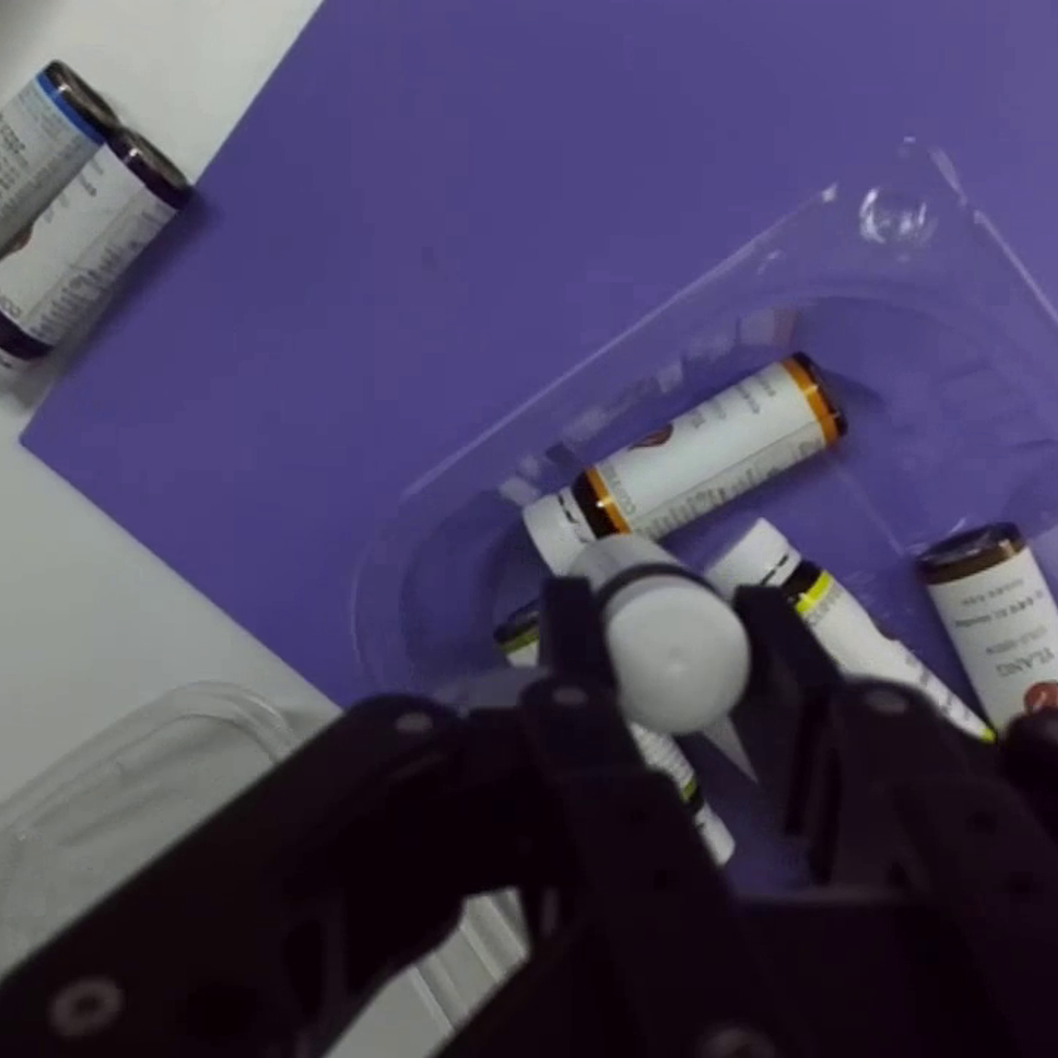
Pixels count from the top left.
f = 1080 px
Input: Before I pick it up, is the adjoining bottle located at (x=772, y=420) wider than 10mm?
Output: yes
Input: What is the length of the adjoining bottle located at (x=772, y=420) at its widest or tallest, whichever is longer? A rough figure will do. Answer in a sentence.
Output: The true length of the adjoining bottle located at (x=772, y=420), not its pixel size, is 77mm.
Input: Find the depth of the adjoining bottle located at (x=772, y=420). A rough figure will do. Answer in a sentence.
Output: From the lens, the adjoining bottle located at (x=772, y=420) is about 250mm away.
